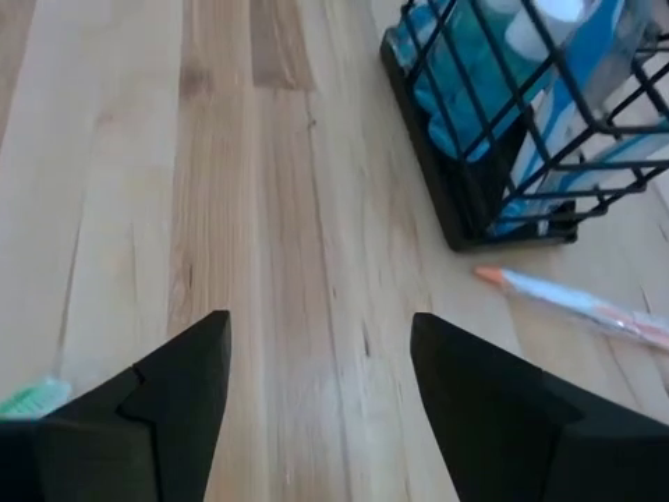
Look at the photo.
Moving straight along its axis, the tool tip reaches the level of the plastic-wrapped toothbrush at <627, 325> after 11.6 cm.
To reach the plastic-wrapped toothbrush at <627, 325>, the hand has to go right.
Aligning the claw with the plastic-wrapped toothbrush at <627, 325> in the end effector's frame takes 17.7 cm right and 6.5 cm down.
